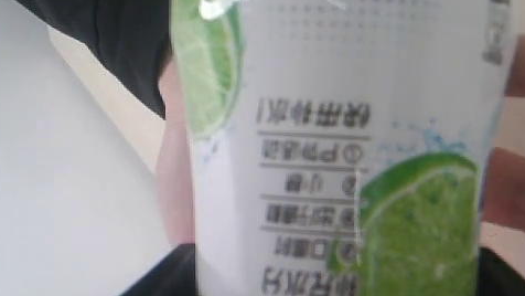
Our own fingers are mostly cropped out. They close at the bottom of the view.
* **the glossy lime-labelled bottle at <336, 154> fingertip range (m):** 0.05
